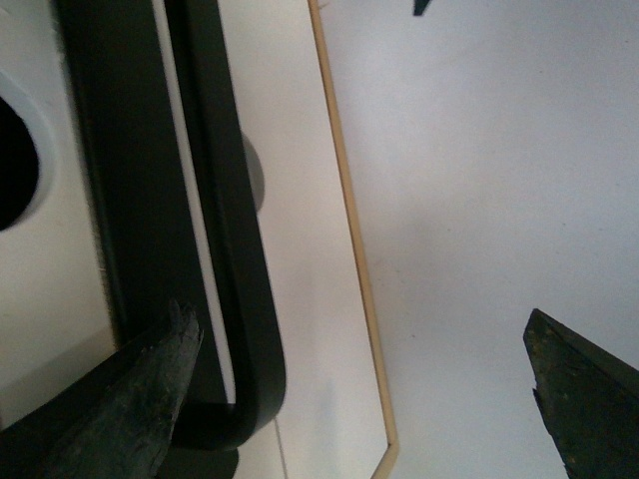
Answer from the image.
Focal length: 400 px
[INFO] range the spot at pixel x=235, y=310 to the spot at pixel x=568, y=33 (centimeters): 20.7
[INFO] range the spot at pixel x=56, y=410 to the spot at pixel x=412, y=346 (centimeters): 20.6
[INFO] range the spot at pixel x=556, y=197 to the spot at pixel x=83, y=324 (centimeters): 20.8
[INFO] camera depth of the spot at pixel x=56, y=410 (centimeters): 6.4
